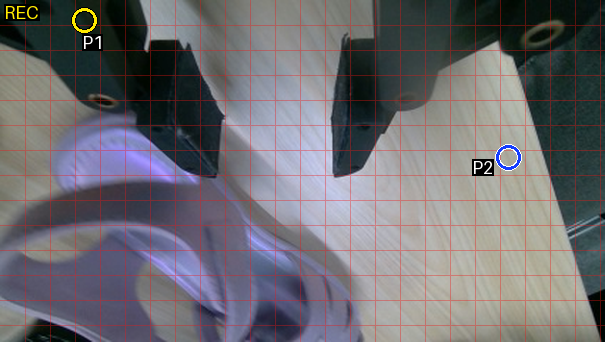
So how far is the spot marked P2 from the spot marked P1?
About 16.7 cm, straight-line.
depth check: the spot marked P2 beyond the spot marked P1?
Yes.
